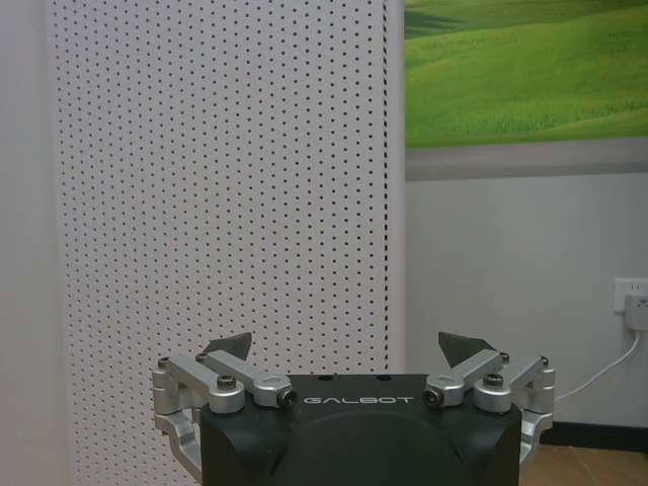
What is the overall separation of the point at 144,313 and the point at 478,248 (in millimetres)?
802

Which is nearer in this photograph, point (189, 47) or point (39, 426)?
point (189, 47)

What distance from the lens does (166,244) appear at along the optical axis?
594 mm

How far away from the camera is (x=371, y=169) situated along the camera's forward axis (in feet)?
1.75

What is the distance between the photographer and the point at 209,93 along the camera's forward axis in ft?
1.86

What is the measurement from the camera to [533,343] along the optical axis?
3.347ft

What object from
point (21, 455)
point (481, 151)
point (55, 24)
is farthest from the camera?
point (481, 151)

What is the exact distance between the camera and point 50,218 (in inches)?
26.71

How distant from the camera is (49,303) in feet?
2.27

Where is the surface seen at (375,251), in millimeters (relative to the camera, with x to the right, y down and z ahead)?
(69, 4, 540)

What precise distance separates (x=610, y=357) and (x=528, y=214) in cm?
41.4

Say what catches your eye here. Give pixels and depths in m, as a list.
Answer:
- white perforated appliance (223, 181): 0.571 m

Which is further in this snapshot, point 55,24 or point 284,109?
point 55,24

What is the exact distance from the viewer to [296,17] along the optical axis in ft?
1.76

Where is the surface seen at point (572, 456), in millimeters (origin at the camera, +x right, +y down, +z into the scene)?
(614, 513, 975)

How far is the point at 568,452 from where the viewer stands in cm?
98.9

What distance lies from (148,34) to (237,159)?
22.9cm

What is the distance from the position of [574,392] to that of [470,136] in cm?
70.8
